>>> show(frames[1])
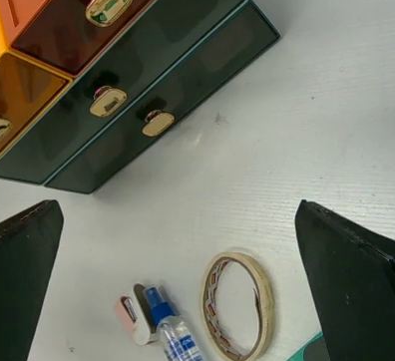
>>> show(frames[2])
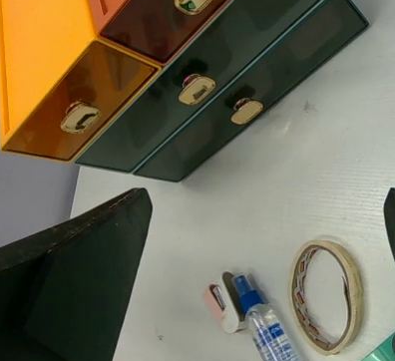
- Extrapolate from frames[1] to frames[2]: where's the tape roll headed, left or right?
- Right
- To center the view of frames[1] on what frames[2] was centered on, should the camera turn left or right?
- Left
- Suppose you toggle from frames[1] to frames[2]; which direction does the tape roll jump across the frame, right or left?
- Right
